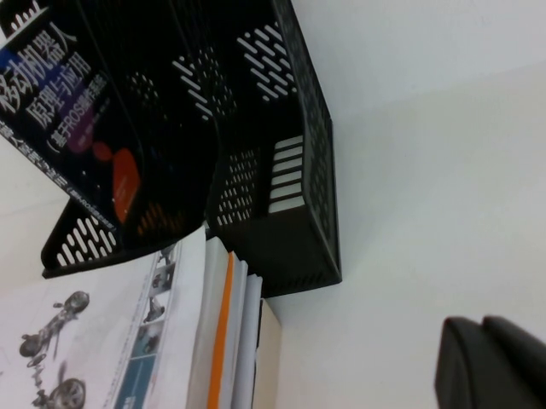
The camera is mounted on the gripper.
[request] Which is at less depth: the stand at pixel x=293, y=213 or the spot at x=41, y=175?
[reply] Weighing the stand at pixel x=293, y=213 against the spot at x=41, y=175 for camera distance, the nearer is the stand at pixel x=293, y=213.
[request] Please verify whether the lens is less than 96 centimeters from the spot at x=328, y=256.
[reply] yes
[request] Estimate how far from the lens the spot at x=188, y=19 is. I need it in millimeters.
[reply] The z-distance from the camera to the spot at x=188, y=19 is 537 millimeters.
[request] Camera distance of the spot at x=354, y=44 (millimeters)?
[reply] From the viewpoint of this photo, the spot at x=354, y=44 is 582 millimeters away.
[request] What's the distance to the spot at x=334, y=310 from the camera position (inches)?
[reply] The spot at x=334, y=310 sits 17.0 inches from the camera.
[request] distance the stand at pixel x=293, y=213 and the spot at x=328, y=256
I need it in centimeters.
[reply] The 3D distance between the stand at pixel x=293, y=213 and the spot at x=328, y=256 comes to 5.9 centimeters.
